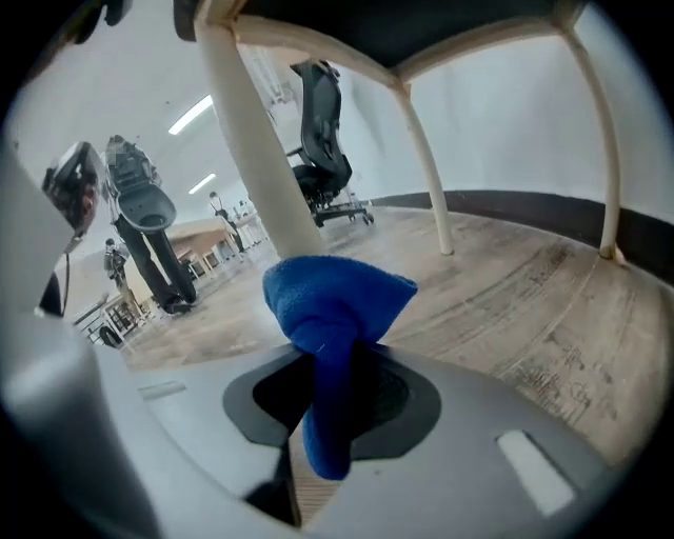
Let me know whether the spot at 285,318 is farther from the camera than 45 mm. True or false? True
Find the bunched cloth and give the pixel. 333,304
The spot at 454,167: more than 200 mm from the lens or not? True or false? True
